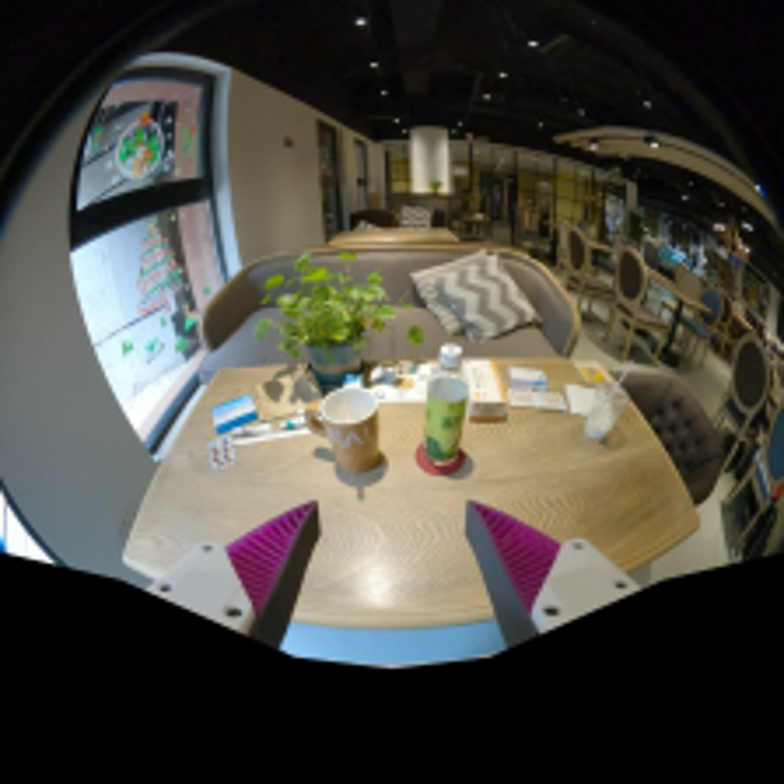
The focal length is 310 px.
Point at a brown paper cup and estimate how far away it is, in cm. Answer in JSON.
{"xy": [351, 428], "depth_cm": 44.4}
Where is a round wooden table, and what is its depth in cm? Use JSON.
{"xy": [404, 526], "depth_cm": 43.5}
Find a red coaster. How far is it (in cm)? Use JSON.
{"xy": [432, 463], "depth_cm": 53.1}
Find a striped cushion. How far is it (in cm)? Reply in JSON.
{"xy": [467, 299], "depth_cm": 134.1}
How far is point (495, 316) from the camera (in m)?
1.329
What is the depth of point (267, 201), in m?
1.859
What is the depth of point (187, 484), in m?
0.480
